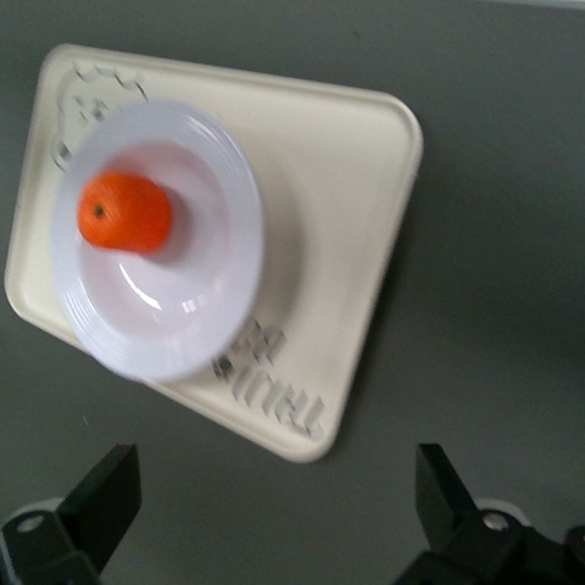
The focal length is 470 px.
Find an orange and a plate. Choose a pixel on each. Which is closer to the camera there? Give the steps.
Orange: pixel (123, 210), depth ≈ 35.6 cm
Plate: pixel (154, 316), depth ≈ 42.0 cm
Comparison: 35.6 < 42.0
Answer: orange
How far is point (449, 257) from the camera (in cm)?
31.3
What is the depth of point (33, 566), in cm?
8.9
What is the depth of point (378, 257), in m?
0.331
